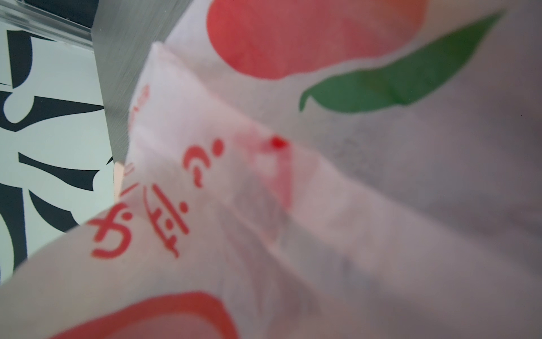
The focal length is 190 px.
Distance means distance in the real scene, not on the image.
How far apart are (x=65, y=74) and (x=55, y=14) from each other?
10.8 centimetres

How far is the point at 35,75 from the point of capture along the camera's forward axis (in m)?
0.372

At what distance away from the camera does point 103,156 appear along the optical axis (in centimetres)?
42.5

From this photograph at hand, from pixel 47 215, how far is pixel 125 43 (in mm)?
320

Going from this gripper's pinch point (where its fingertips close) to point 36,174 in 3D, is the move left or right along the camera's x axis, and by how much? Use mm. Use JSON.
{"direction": "left", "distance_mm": 405}

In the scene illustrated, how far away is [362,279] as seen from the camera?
0.095 metres

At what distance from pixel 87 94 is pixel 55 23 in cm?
13.3

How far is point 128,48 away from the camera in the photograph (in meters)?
0.286

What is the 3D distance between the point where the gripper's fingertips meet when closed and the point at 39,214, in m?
0.461

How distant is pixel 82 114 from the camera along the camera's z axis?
41.3cm

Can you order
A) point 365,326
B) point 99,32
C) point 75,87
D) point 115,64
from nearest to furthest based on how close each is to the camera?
point 365,326 → point 115,64 → point 99,32 → point 75,87

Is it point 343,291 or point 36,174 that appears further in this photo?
point 36,174

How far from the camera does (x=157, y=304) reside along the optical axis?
8.2 centimetres

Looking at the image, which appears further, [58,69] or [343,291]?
[58,69]

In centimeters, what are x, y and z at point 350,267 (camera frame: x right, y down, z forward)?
(4.7, 4.7, 9.9)

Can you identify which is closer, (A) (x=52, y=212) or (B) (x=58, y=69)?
(A) (x=52, y=212)

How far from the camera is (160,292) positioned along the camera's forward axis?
0.277 feet

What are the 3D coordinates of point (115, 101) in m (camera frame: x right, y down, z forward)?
(-0.258, -0.117, 0.340)

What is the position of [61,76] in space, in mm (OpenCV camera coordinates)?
(-418, -187, 401)

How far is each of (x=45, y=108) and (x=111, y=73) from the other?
0.164 m

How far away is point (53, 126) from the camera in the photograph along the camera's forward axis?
0.375 metres

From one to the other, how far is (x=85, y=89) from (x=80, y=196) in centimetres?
22.8

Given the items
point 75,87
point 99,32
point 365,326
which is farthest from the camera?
point 75,87

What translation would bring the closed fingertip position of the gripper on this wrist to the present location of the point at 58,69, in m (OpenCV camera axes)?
(-0.422, -0.252, 0.305)

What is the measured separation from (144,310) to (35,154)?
18.42 inches

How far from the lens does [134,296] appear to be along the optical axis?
0.094 m
